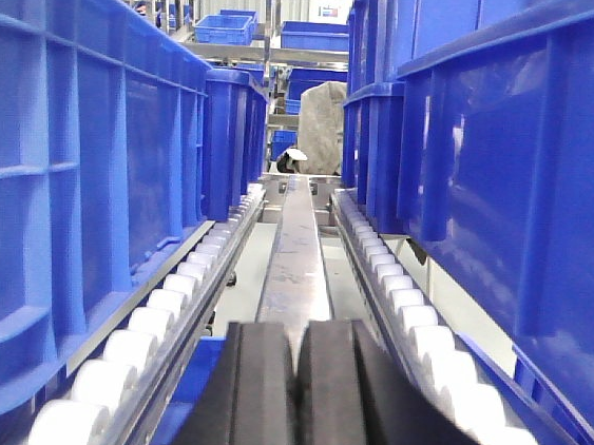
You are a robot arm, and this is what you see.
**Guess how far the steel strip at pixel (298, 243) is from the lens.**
55.5 cm

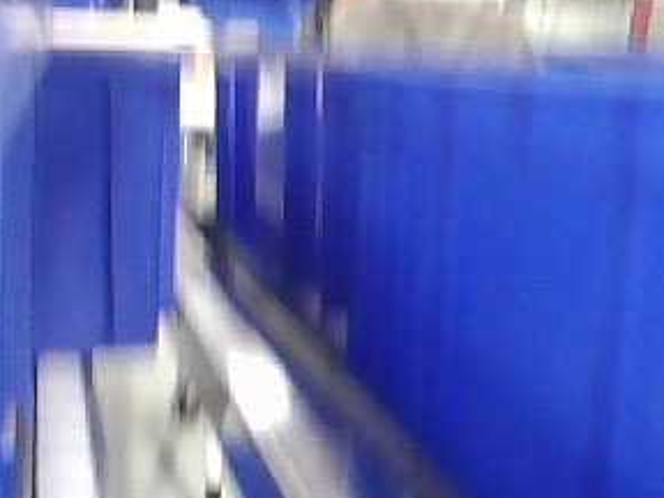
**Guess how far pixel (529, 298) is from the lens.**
39.6 cm

